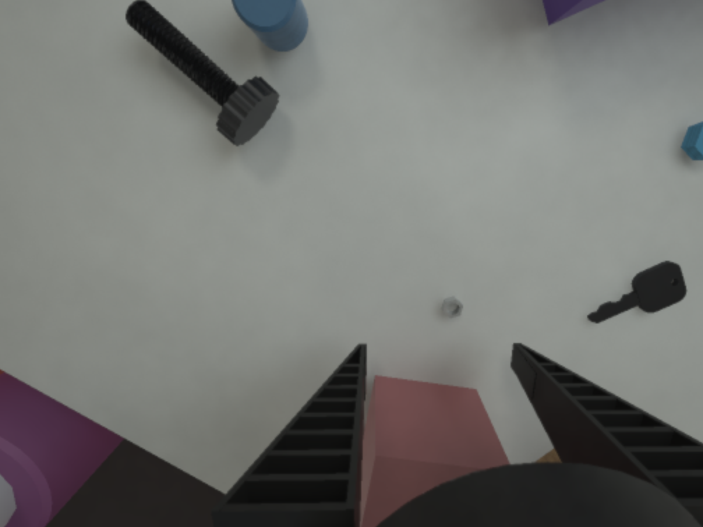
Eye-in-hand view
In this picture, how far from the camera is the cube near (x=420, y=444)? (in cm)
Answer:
15.9
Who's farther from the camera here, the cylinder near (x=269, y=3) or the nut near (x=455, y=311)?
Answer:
nut
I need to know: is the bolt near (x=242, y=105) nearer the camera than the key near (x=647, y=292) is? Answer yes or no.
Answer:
yes
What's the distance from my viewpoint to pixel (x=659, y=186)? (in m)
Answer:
0.170
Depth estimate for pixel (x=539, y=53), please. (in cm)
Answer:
15.9
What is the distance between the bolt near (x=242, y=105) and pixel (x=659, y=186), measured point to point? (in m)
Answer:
0.196
